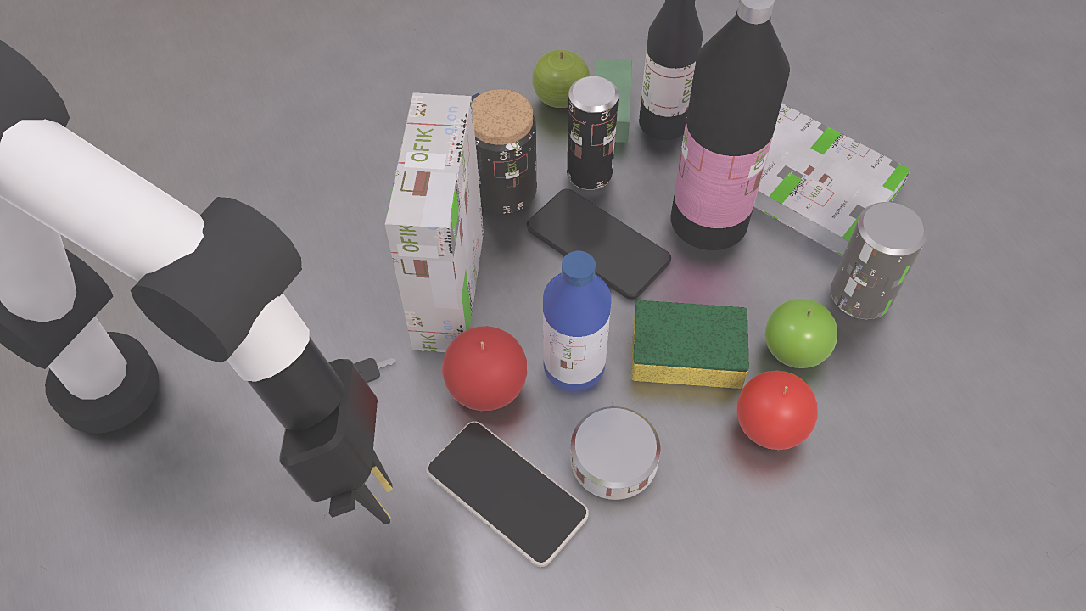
From where the picture was taken, the phone located at (507, 493) is about 0.946 m away.
Between point (937, 232) and the can located at (877, 260), the nearer to the camera turns out to be the can located at (877, 260).
The book located at (823, 179) is at a depth of 1.130 m.
